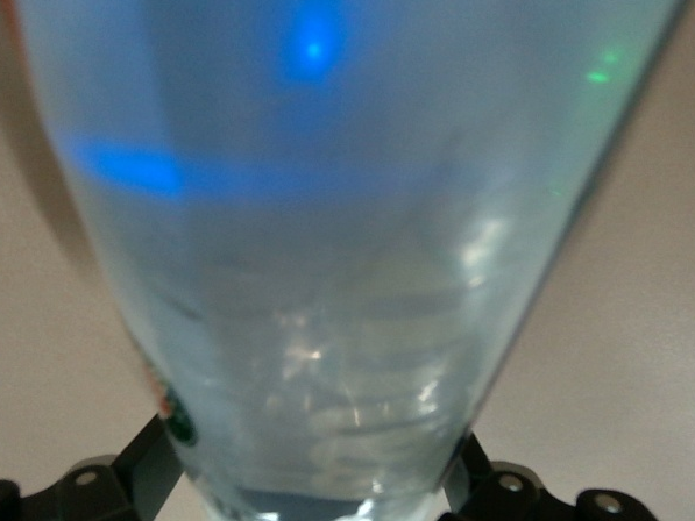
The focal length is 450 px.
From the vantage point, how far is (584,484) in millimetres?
276

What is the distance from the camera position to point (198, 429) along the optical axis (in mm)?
152

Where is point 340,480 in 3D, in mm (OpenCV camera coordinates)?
(-3, 80, 163)

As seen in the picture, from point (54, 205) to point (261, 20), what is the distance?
0.249 feet

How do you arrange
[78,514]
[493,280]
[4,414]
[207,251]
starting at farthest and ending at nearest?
[4,414] > [493,280] > [207,251] > [78,514]

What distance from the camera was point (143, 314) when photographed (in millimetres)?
143

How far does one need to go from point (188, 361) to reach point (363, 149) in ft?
0.296

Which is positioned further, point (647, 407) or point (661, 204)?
point (647, 407)

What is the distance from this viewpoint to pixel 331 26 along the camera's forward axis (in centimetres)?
8.9

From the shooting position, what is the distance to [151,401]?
0.609 feet

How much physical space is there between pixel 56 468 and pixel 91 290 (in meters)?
0.142

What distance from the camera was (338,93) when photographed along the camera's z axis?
9.7 cm

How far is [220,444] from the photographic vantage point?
0.153 m

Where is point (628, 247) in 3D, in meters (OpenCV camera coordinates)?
(0.087, -0.004, 0.141)

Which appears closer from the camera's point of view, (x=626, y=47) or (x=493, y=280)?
(x=626, y=47)

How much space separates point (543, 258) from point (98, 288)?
14.0 centimetres

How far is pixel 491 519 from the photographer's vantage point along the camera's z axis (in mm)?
89
